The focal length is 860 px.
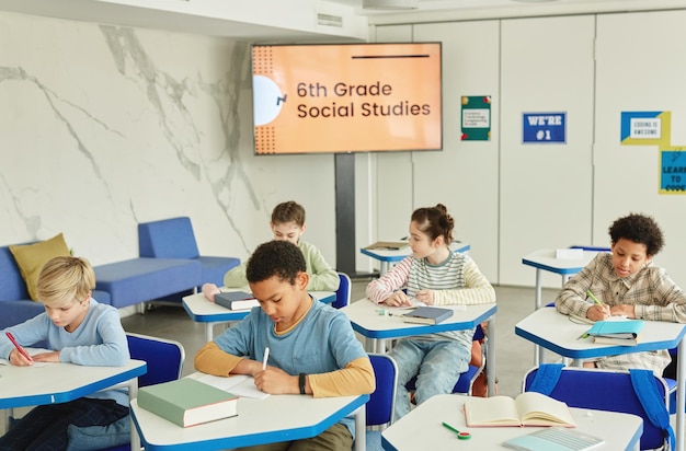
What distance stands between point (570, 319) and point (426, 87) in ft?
16.1

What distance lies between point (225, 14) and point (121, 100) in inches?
46.6

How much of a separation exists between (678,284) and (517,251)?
1.54 metres

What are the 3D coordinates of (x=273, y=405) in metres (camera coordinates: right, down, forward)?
(-0.22, 0.57, 2.74)

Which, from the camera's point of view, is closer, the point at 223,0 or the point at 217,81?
the point at 223,0

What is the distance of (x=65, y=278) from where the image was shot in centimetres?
338

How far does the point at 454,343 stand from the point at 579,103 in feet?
15.6

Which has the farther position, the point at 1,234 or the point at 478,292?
the point at 1,234

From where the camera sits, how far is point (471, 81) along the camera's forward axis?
28.3 ft

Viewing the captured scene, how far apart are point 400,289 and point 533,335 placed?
1131 millimetres

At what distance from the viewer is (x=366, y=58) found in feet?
27.7

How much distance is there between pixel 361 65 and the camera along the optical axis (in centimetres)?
845

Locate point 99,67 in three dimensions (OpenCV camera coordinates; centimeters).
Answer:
(-201, -130, 712)

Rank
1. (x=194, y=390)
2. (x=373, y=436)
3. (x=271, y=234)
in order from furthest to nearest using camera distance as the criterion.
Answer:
1. (x=271, y=234)
2. (x=373, y=436)
3. (x=194, y=390)

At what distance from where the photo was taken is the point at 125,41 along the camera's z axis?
291 inches

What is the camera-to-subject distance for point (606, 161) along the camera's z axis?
8.19 meters

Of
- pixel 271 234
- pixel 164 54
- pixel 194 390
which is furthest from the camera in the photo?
pixel 271 234

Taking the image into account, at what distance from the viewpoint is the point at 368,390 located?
110 inches

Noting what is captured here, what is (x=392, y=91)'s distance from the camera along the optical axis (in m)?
8.51

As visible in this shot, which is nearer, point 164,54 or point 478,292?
point 478,292

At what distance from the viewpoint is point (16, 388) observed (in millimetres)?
3029

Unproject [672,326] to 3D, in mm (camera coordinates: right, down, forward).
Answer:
(1430, 440, 3756)

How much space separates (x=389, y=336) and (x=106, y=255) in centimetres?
405
